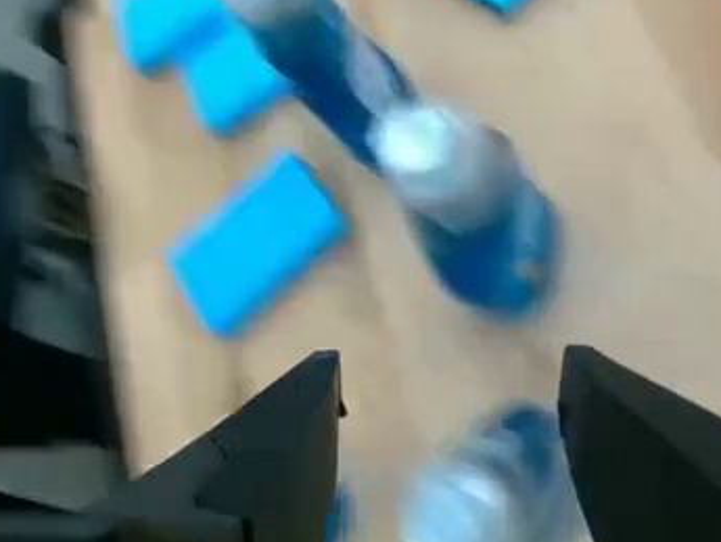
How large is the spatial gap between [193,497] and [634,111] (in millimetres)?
346

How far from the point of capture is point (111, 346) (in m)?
0.46

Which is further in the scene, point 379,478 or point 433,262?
point 379,478

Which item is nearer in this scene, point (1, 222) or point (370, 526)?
point (370, 526)

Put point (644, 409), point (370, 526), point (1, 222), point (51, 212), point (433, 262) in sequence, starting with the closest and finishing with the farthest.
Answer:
point (644, 409)
point (433, 262)
point (370, 526)
point (51, 212)
point (1, 222)

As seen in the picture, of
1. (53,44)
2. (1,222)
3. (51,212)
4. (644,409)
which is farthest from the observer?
(1,222)

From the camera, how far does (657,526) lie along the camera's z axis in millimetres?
74

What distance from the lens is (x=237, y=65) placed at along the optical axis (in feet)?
1.46

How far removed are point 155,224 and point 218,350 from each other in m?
0.10

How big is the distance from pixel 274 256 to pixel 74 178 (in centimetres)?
17.7

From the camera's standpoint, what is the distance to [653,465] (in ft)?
0.24

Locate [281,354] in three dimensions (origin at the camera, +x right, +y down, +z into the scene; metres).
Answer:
(-0.047, 0.049, 0.403)

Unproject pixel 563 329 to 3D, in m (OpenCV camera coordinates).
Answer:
(0.104, 0.030, 0.342)

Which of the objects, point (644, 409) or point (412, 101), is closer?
point (644, 409)

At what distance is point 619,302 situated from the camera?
0.33m

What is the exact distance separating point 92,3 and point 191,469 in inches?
21.96

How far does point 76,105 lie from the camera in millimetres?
516

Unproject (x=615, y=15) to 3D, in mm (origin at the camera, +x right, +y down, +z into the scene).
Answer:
(141, -141, 364)

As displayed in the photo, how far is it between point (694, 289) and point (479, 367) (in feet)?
0.37

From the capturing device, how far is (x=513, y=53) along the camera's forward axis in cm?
38.4

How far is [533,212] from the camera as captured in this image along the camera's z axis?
0.31 meters

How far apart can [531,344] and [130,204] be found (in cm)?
29.2

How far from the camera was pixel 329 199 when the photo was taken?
15.78 inches
